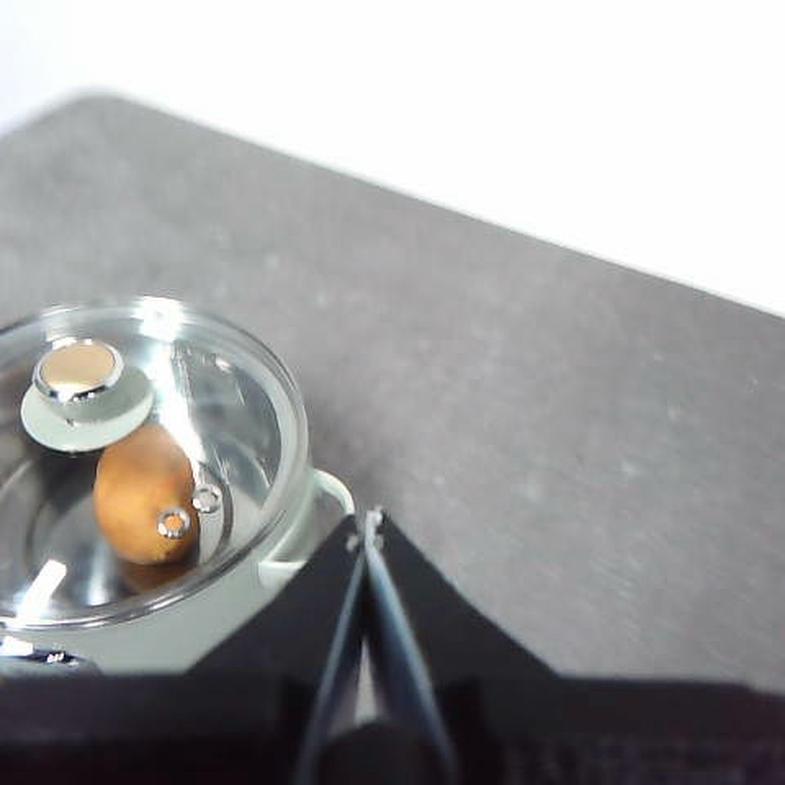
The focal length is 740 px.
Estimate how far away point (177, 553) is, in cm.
44.9
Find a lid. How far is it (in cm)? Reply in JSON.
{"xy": [53, 524], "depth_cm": 51.2}
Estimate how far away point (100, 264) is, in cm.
76.5
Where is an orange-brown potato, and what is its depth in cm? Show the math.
Position in the image: (144, 473)
Opposite edges: (93, 502), (192, 489)
Apparent size = sqrt((192 - 93)^2 + (502 - 489)^2) = 100 px
Physical size: about 5.9 cm
Depth = focal length * physical size / apparent size = 740 * 5.9 / 100 = 43.7 cm
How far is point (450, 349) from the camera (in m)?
0.70
